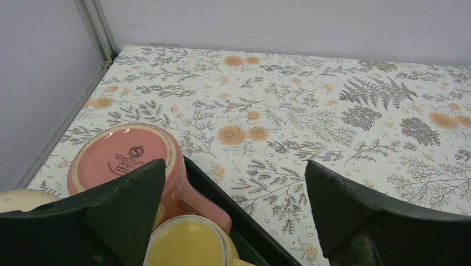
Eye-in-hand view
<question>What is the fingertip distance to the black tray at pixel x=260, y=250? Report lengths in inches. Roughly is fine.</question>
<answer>6 inches</answer>
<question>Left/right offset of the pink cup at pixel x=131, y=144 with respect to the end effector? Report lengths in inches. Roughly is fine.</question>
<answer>left: 3 inches</answer>
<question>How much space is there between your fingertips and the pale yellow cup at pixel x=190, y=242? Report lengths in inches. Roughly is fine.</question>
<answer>2 inches</answer>
